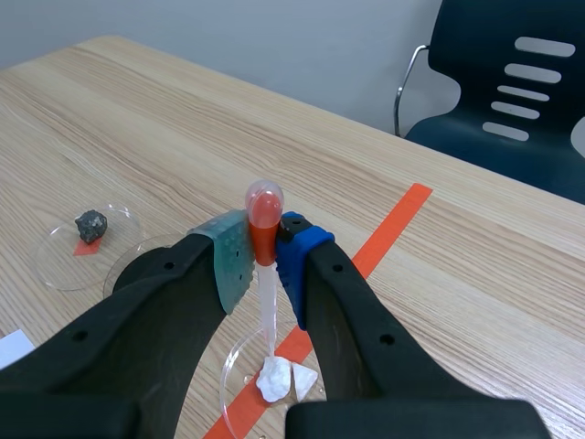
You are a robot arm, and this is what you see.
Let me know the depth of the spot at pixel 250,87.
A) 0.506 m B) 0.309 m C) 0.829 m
A
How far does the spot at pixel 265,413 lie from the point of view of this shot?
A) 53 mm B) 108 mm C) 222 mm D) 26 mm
C
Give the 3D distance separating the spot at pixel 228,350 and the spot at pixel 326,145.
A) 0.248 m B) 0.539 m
A
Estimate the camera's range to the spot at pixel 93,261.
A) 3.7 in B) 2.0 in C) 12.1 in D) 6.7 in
C
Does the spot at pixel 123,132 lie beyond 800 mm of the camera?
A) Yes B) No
B
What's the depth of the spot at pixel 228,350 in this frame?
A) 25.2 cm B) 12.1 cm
A
